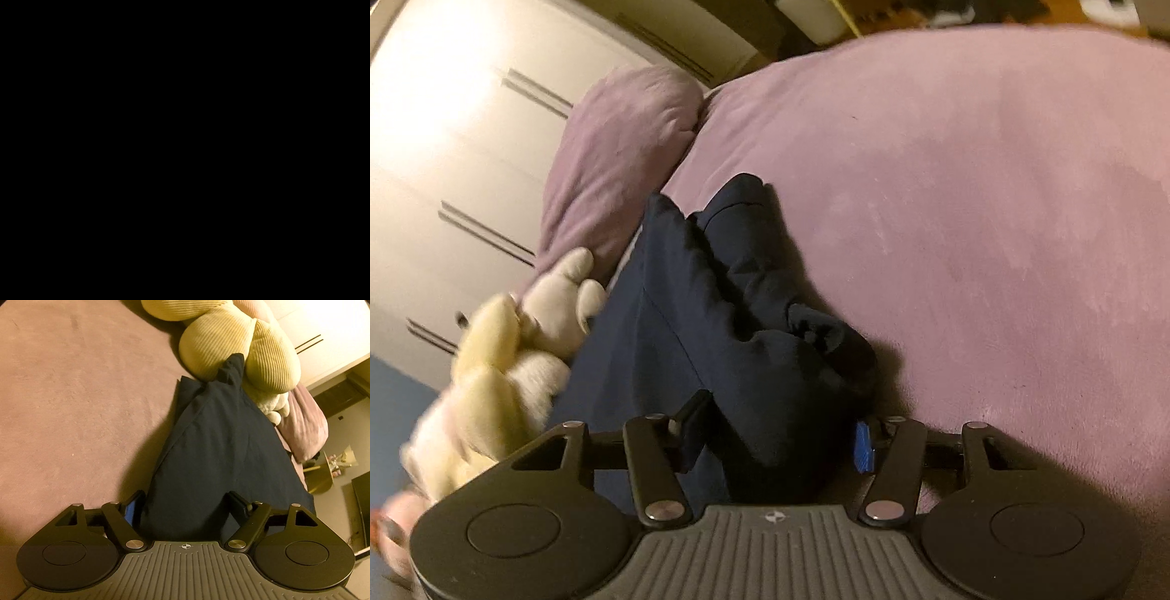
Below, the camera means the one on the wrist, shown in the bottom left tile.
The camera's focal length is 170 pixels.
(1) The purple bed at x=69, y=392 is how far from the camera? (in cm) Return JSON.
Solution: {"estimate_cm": 12.9}
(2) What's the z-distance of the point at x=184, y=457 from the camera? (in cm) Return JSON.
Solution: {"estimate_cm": 13.9}
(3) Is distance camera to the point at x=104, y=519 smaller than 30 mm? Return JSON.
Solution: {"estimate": false}
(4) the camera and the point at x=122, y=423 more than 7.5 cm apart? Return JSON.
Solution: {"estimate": true}
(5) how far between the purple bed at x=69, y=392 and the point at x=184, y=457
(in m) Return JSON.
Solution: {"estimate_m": 0.124}
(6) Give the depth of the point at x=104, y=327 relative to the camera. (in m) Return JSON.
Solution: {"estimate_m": 0.194}
